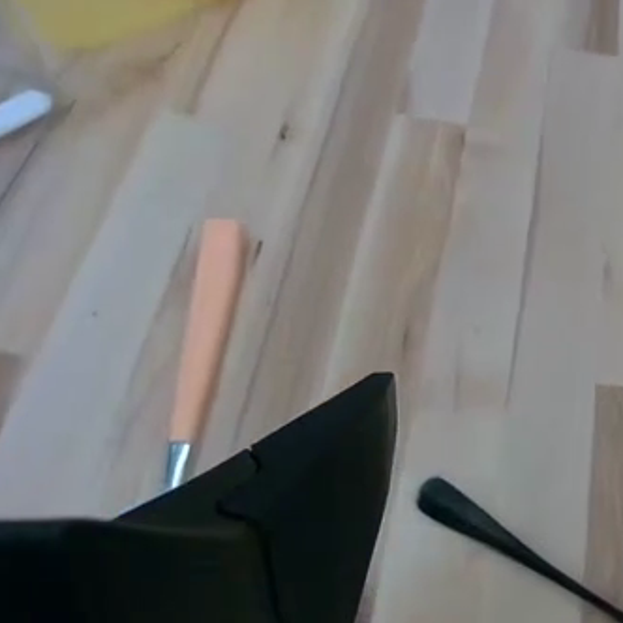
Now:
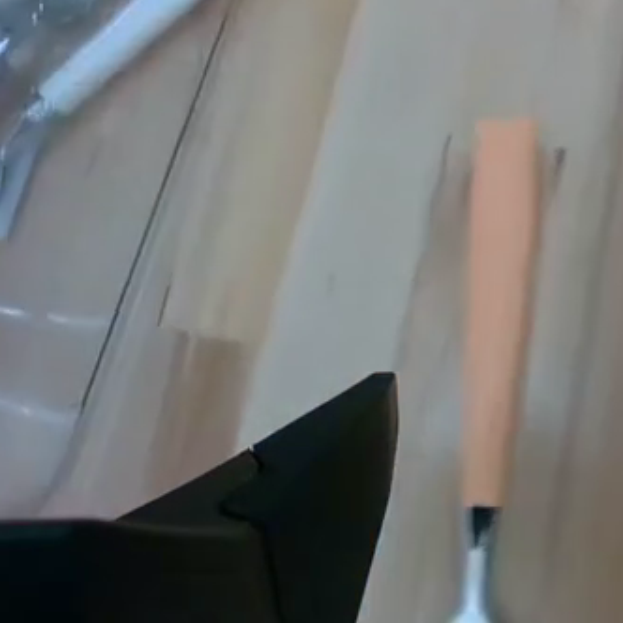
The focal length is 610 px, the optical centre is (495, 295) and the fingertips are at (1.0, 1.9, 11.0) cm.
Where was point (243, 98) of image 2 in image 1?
[44, 196]
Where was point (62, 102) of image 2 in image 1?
out of view
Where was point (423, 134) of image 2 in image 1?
[173, 225]
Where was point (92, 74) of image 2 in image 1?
out of view
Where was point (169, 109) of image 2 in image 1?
out of view
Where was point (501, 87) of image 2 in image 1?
[228, 202]
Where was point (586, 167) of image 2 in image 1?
[274, 252]
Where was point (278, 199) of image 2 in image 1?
[62, 263]
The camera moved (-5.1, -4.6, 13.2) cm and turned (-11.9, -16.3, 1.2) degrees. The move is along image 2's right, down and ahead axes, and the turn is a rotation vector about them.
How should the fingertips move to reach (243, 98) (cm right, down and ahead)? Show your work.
Match in image 1: (44, 196)
Lens distortion: small, but there's too little parallax to triangulate reliably
Depth by eye ≈ 21.0 cm
Right of the camera = (x - centre x) * depth / focal length = (243 - 495) * 21.0 / 610 = -8.7 cm
Down from the camera = (y - centre y) * depth / focal length = (98 - 295) * 21.0 / 610 = -6.8 cm
From the fingertips = (right, down, depth) - fingertips = (-8.7, -6.8, 21.0) - (1.0, 1.9, 11.0) = (-9.7, -8.7, 10.0) cm
If I closed now, would that point be between the fingertips? no
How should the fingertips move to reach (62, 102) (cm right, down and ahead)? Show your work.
Match in image 1: out of view, so can't triangulate
Depth by eye ≈ 21.4 cm
Right of the camera ≈ -15.4 cm
Down from the camera ≈ -6.9 cm
From the fingertips = (right, down, depth) - fingertips = (-15.4, -6.9, 21.4) - (1.0, 1.9, 11.0) = (-16.4, -8.8, 10.4) cm
If I closed now, would that point be between the fingertips? no
